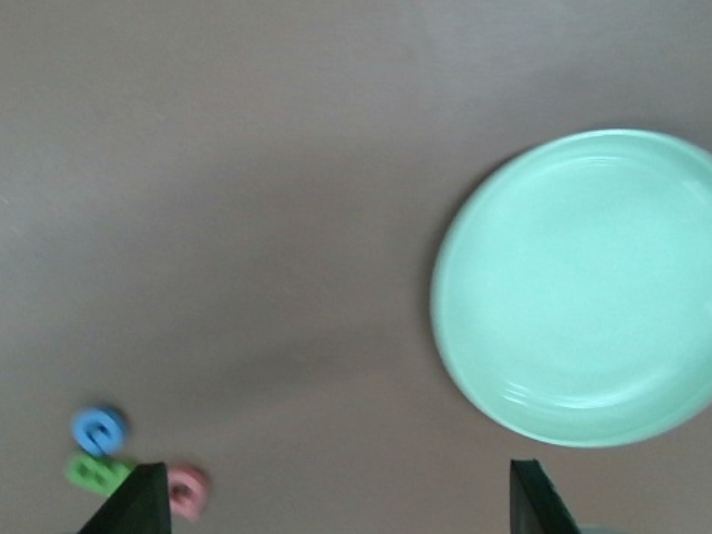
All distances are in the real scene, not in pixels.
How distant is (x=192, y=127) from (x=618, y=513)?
15.32 inches

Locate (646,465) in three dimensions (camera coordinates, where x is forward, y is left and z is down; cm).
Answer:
(39.4, -20.3, 13.9)

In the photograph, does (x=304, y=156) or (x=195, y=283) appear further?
(x=195, y=283)

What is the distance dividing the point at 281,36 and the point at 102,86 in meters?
0.11

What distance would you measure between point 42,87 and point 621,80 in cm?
34.1

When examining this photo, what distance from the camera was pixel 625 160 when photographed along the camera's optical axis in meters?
0.33

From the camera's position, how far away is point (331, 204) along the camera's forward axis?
0.36m

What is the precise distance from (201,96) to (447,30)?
149mm

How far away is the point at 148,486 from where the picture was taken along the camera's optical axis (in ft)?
0.45

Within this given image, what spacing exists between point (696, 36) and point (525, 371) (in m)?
0.22

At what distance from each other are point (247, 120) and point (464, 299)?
0.17 m

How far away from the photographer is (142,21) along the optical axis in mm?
333

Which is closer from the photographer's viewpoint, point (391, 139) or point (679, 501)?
point (391, 139)

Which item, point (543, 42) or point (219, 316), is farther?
point (219, 316)

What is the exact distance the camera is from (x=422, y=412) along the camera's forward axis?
390mm

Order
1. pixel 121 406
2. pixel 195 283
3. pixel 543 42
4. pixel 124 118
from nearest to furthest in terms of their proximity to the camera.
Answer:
pixel 543 42
pixel 124 118
pixel 195 283
pixel 121 406

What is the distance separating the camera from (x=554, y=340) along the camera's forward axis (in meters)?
0.37

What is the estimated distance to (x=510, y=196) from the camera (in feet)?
1.12

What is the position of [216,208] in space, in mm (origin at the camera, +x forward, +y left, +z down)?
(360, 86, -36)

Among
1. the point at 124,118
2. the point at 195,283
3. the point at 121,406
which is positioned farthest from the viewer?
the point at 121,406

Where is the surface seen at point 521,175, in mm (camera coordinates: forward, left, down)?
(334, -96, -53)

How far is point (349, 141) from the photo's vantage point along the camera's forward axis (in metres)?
0.35

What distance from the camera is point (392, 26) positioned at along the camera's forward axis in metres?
0.33
